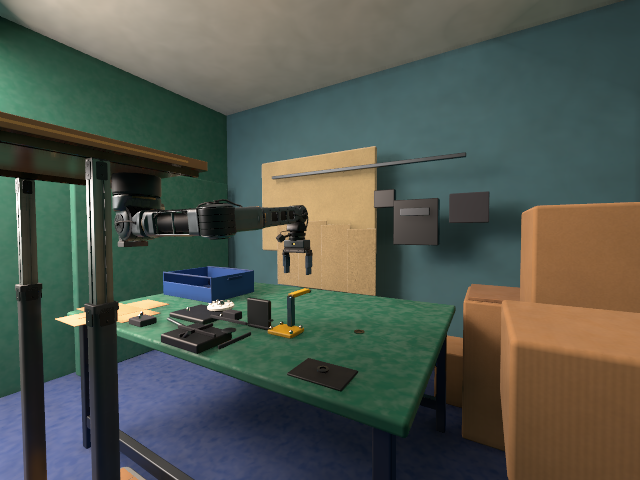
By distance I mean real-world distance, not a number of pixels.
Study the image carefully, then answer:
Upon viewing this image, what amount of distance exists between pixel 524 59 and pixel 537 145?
2.149 ft

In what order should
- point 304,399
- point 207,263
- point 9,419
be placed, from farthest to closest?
point 207,263 > point 9,419 > point 304,399

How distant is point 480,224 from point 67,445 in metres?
3.046

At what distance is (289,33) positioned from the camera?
2176 millimetres

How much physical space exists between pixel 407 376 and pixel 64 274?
9.005ft

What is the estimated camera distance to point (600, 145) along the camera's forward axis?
6.397 feet

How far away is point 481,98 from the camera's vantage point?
90.17 inches

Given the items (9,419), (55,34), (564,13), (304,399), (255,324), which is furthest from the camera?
(55,34)

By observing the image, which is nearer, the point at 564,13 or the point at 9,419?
the point at 9,419

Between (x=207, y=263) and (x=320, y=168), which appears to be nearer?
(x=320, y=168)

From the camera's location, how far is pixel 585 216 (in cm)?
102.6

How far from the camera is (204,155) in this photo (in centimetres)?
344.0

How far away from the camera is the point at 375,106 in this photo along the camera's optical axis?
2.727 meters

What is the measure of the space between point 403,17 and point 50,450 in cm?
339.7

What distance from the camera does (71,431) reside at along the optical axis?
65.99 inches

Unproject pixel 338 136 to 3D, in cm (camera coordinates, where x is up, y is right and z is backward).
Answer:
(105.6, 18.9, -293.1)

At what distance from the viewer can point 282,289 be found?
2.086 metres

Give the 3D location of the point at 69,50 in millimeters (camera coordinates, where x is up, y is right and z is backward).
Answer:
(1531, -2024, -2320)

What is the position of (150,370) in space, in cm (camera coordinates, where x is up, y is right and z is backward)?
(-109.3, -142.0, -240.6)

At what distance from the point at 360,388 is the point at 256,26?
2.436m

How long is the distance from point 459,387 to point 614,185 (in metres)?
1.700

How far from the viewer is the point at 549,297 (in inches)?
42.70

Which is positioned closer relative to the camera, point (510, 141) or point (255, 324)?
point (255, 324)
